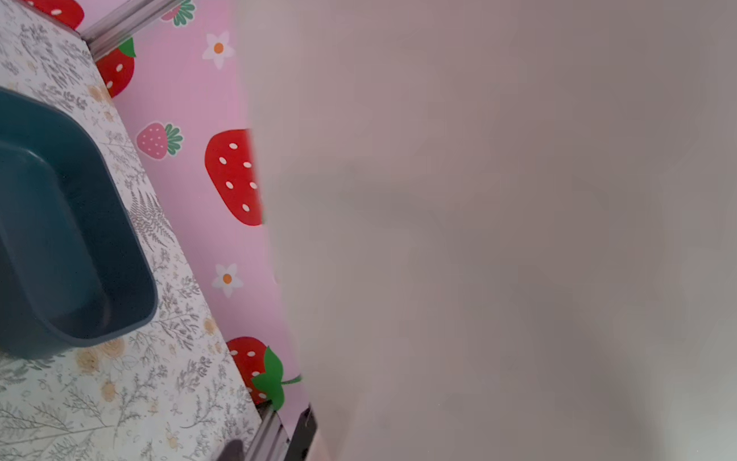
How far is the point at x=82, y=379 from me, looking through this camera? Close to 13.7 inches.
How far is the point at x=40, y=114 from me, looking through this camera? Close to 14.4 inches.
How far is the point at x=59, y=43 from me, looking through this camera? Close to 21.4 inches.
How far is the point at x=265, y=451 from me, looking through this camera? Close to 24.5 inches.
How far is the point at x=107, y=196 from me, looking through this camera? Close to 16.5 inches.
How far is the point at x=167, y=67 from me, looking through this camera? Close to 26.9 inches.
